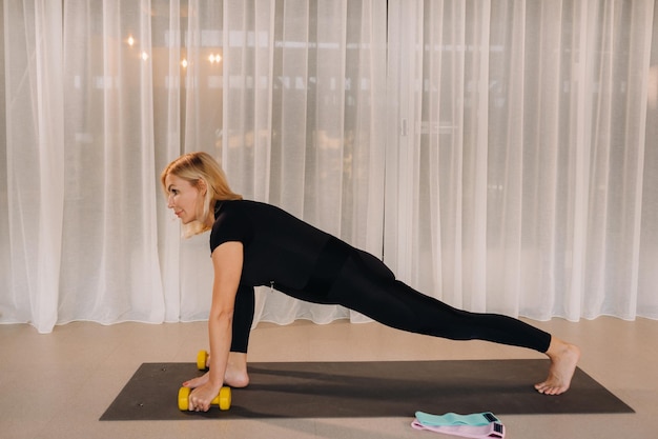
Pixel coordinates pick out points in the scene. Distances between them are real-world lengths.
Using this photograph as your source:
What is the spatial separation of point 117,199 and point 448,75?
188 centimetres

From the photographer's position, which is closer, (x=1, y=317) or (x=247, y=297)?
(x=247, y=297)

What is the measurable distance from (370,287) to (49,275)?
76.7 inches

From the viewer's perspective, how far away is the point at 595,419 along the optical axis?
8.09 feet

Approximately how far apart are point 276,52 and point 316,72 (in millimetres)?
234

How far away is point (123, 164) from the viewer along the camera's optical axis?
3691 mm

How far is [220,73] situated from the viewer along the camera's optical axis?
12.2 ft

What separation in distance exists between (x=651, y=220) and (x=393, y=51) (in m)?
1.76

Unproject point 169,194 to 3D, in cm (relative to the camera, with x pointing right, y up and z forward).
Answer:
(-57, 9, 253)

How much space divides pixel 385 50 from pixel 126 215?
1.62m

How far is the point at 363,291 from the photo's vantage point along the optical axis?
252 centimetres

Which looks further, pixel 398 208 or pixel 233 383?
pixel 398 208

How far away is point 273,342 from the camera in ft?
11.3

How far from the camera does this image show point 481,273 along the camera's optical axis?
12.8ft

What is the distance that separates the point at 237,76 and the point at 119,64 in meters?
0.60

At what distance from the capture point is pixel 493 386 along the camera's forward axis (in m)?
2.79

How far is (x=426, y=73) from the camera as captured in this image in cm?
383

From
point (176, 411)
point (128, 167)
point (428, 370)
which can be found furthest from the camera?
point (128, 167)

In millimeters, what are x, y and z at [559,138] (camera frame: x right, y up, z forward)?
(1286, 451, 3955)

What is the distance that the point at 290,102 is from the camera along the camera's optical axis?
147 inches

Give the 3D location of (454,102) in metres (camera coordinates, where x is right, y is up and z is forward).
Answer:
(0.68, 0.63, 3.82)

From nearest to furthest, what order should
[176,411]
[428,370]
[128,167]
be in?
[176,411] < [428,370] < [128,167]
